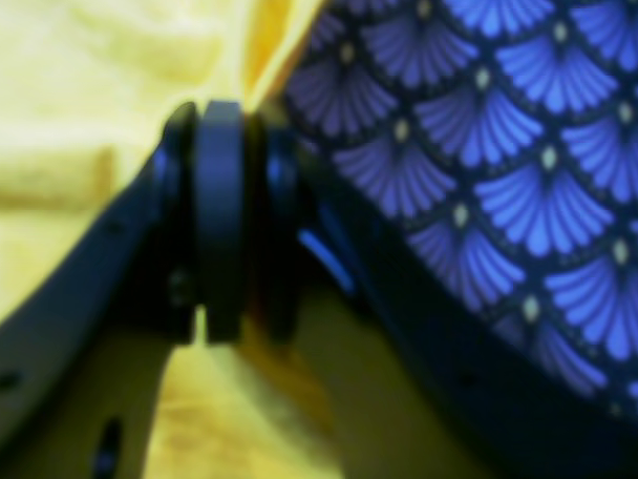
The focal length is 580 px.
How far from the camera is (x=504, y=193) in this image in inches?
6.34

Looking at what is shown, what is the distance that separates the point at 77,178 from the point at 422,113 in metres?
0.10

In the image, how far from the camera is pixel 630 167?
0.16m

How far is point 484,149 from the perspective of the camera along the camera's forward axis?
0.16m

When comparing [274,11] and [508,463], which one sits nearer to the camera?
[508,463]

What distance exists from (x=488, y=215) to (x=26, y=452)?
0.13 metres

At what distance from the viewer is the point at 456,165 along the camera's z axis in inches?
6.42

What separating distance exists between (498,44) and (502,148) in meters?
0.03

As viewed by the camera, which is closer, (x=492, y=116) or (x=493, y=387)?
(x=493, y=387)

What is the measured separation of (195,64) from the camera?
15.6 cm

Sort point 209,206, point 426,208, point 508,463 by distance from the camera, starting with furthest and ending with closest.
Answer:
point 426,208 → point 209,206 → point 508,463

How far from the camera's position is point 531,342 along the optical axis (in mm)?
156

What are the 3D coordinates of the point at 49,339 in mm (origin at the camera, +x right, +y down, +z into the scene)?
(-30, 11, 61)

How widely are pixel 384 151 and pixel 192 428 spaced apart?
8.8 centimetres

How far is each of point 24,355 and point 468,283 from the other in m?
0.12

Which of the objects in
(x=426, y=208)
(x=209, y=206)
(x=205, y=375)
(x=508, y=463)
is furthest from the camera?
(x=426, y=208)

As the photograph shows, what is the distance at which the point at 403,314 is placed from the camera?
0.07 m

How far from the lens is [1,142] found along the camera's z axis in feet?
0.50

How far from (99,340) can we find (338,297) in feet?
0.10

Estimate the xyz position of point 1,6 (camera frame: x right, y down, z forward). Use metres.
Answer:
(-0.100, -0.073, 0.164)

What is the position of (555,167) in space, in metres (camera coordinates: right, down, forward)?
(0.062, -0.020, 0.162)

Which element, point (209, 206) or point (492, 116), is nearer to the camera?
point (209, 206)

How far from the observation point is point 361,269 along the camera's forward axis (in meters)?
0.07
